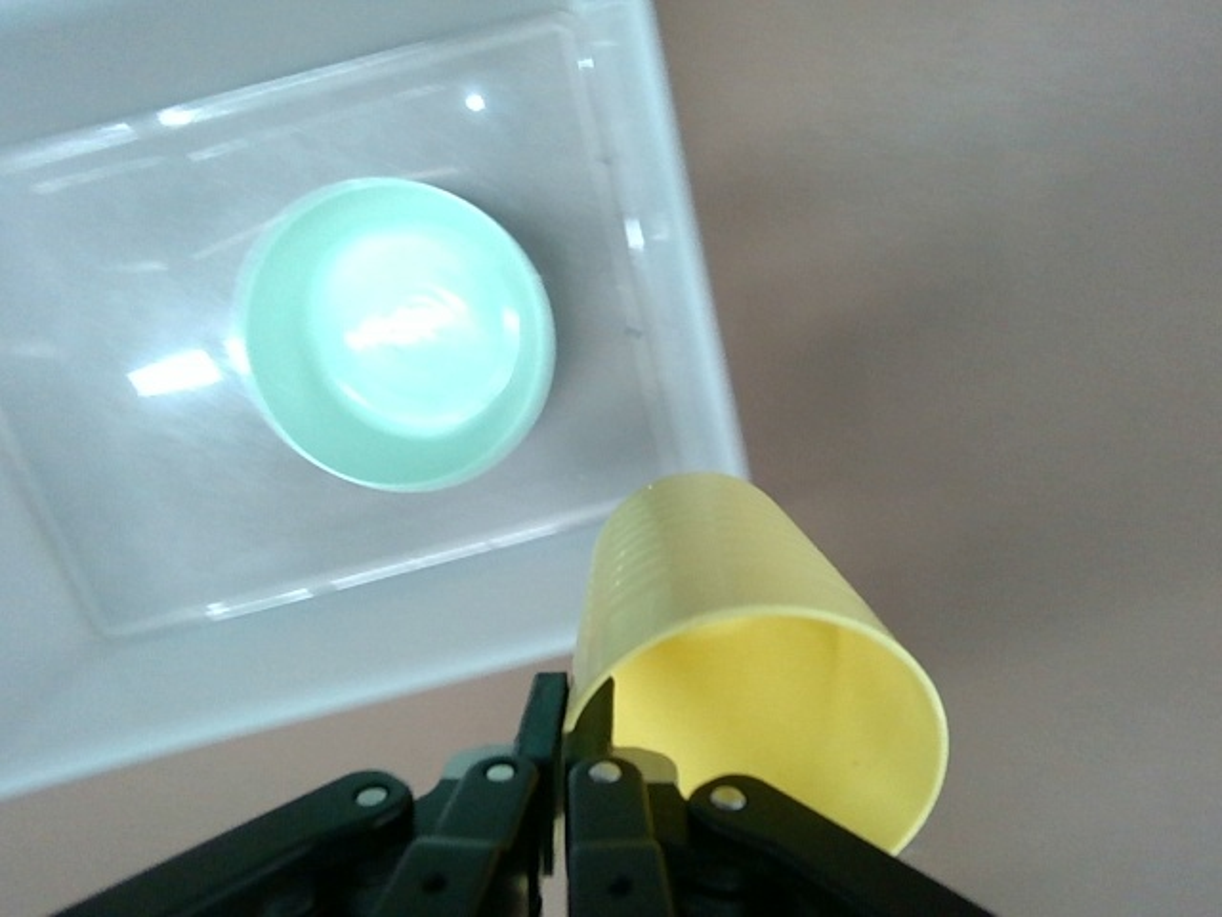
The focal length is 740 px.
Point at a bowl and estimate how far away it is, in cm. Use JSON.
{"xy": [396, 333], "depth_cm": 33.0}
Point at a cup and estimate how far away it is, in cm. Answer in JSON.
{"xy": [753, 652], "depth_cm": 21.5}
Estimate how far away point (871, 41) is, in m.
0.311
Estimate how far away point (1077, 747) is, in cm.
41.8
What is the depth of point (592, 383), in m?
0.343
